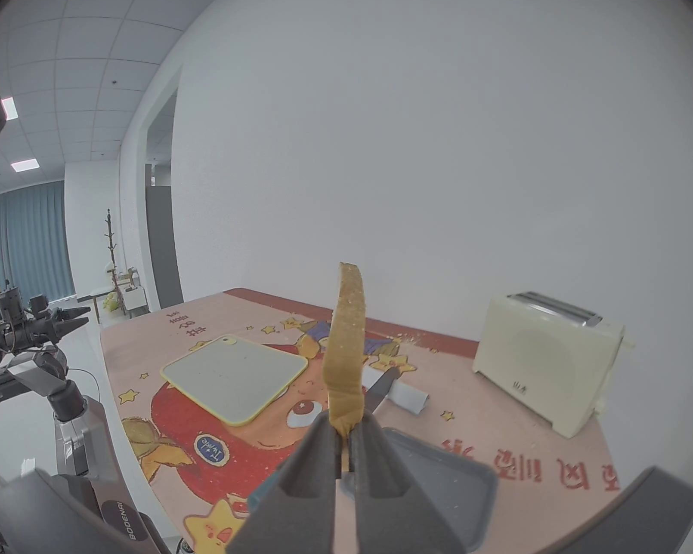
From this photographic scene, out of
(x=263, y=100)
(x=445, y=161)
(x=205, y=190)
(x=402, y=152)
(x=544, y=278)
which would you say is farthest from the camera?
(x=205, y=190)

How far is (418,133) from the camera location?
48.4 cm

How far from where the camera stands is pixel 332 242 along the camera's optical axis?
66.7 cm

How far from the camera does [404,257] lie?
558mm

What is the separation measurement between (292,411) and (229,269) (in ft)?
2.936

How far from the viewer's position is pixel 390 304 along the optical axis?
600 mm

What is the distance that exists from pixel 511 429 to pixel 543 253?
14.33 inches

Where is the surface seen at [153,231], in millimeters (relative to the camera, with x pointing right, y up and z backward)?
(-2374, 610, -2209)

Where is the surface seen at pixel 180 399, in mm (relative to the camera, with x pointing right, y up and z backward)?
(-274, -196, -280)

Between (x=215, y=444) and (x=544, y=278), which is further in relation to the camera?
(x=544, y=278)

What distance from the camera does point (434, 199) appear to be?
0.496m

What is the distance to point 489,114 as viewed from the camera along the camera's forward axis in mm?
390

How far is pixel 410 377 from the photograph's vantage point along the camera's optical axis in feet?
1.208

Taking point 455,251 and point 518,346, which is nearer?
point 518,346

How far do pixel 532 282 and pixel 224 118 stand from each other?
1323 mm

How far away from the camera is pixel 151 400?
263 millimetres

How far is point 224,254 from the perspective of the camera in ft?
3.297

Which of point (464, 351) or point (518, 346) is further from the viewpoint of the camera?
point (464, 351)

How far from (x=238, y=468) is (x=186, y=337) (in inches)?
16.55

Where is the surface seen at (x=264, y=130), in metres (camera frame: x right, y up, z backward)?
(-0.305, 0.559, -0.734)

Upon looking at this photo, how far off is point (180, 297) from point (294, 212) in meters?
2.626

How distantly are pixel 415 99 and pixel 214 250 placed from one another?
107.7 centimetres

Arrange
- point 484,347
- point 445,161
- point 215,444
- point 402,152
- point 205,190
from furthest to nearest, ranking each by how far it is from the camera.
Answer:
point 205,190 > point 402,152 > point 445,161 > point 484,347 > point 215,444
